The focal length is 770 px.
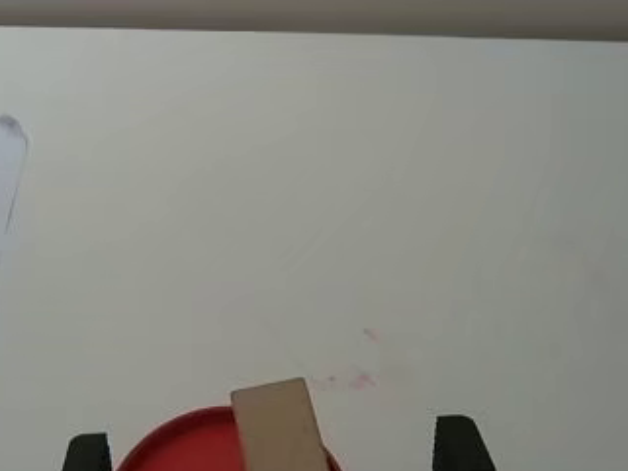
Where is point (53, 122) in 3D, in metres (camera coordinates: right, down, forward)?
(-0.107, -0.047, 0.309)

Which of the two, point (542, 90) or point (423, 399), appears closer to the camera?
point (423, 399)

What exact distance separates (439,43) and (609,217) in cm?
10.8

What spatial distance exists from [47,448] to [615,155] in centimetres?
22.3

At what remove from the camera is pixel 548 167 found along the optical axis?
0.958 feet

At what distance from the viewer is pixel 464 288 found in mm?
254

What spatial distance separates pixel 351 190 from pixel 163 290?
79 millimetres

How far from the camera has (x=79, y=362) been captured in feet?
0.760

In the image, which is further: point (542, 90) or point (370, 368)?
point (542, 90)

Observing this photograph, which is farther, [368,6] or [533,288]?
[368,6]

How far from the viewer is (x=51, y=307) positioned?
0.809 ft

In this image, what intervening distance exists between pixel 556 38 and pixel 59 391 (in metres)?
0.260

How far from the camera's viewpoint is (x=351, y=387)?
0.227m

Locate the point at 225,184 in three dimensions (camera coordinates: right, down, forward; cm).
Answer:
(-3.3, -1.9, 28.6)

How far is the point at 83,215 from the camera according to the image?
0.903 ft

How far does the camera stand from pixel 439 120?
307 mm

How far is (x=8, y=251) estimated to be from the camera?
0.263 metres

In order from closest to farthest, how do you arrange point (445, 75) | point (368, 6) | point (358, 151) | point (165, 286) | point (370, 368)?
point (370, 368), point (165, 286), point (358, 151), point (445, 75), point (368, 6)

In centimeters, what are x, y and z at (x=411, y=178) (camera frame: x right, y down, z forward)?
(3.5, -2.1, 28.8)

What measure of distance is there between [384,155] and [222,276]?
0.270ft

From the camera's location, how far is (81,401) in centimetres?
22.1

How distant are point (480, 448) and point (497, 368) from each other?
0.221ft

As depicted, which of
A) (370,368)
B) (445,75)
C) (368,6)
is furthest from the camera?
(368,6)
